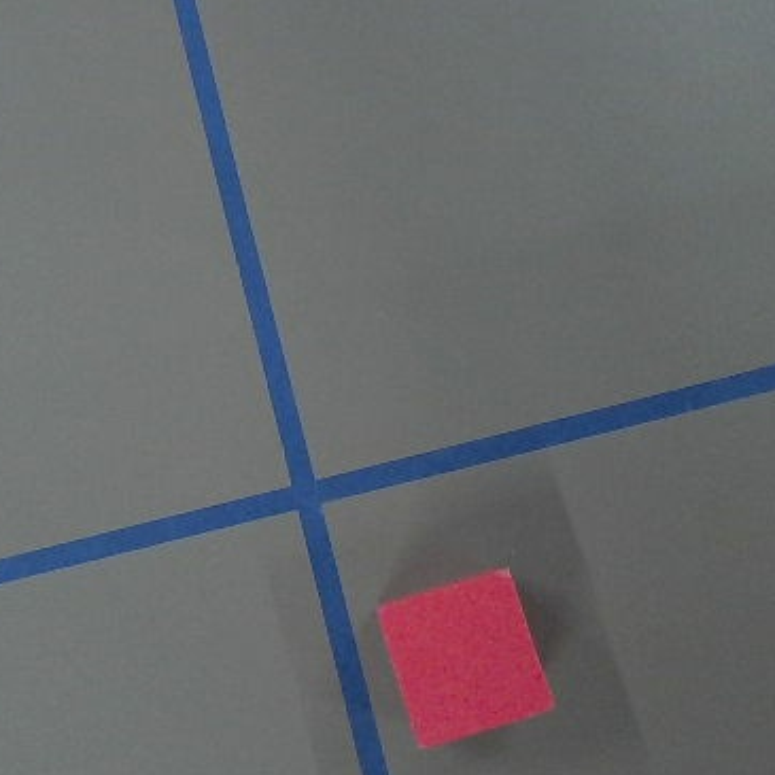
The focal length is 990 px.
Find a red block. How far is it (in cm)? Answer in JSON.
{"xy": [466, 657], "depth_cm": 34.3}
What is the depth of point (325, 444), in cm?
41.5
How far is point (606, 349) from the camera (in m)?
0.41
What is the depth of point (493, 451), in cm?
40.8
